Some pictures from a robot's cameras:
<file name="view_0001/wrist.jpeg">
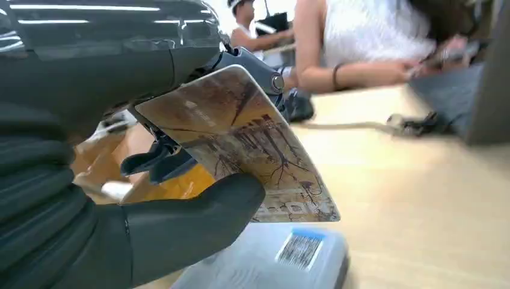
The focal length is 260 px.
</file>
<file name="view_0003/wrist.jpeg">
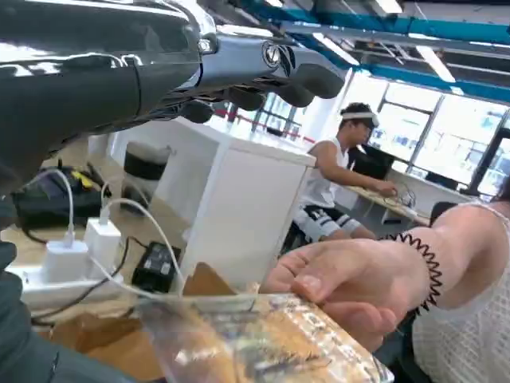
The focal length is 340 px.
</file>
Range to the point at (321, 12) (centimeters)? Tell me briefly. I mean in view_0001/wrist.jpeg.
64.4 cm or so.
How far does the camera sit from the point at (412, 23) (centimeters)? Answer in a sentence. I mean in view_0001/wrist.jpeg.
That's 57.7 cm.
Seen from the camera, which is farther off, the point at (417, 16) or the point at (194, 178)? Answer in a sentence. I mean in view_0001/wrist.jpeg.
That would be the point at (417, 16).
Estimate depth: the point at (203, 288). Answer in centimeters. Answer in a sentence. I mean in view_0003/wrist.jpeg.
The point at (203, 288) sits about 33.6 cm away.
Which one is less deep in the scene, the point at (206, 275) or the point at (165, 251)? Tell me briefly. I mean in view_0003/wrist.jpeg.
Looks like the point at (206, 275).
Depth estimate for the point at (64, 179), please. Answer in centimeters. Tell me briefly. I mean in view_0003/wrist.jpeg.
Looks like 59.3 cm.
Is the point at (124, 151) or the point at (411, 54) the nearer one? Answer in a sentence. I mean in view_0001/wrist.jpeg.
The nearer one is the point at (124, 151).
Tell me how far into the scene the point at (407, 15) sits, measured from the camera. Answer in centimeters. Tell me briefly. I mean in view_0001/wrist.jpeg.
Somewhere near 57.5 cm.
